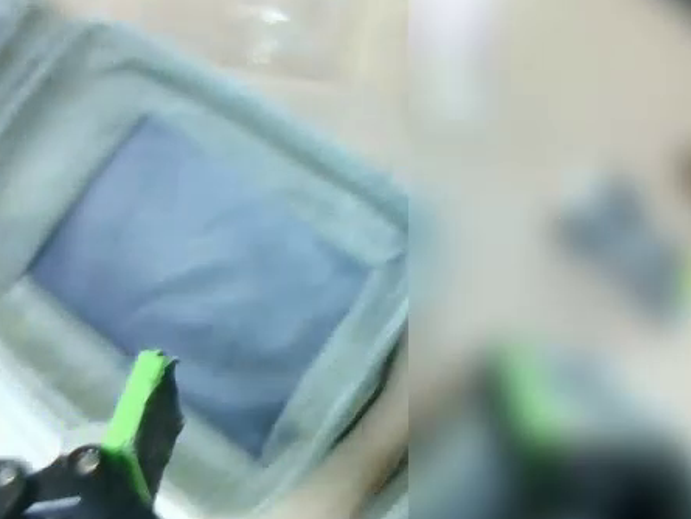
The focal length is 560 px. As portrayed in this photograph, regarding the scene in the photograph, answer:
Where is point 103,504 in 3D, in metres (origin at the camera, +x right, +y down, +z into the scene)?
(-0.043, 0.045, 0.089)

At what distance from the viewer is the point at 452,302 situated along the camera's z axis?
0.394m

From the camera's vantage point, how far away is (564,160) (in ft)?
1.312

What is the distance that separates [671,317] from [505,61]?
9.34 inches

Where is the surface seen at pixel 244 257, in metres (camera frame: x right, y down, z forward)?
(-0.072, -0.001, 0.398)

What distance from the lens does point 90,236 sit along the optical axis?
0.400 m

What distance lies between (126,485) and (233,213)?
0.317 m

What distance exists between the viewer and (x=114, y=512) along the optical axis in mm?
88

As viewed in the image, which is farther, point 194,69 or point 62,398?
point 194,69

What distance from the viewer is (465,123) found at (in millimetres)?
404

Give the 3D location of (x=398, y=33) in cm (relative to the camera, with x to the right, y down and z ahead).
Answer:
(4.2, -17.4, 41.1)

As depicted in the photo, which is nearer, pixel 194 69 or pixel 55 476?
pixel 55 476

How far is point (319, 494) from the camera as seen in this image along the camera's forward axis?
1.272ft

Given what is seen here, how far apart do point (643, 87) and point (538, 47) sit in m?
0.096

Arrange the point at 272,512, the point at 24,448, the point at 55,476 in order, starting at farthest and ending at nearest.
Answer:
the point at 24,448
the point at 272,512
the point at 55,476

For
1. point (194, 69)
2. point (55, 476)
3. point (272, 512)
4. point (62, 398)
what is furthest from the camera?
point (272, 512)

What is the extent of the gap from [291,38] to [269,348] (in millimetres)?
236

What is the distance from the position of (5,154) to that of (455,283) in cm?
33.5

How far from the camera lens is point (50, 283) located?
396mm

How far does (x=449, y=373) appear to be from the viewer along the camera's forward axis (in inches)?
15.38

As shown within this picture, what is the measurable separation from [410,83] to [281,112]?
126 mm

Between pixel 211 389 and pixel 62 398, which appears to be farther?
pixel 211 389

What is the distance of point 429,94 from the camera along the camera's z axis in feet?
1.335
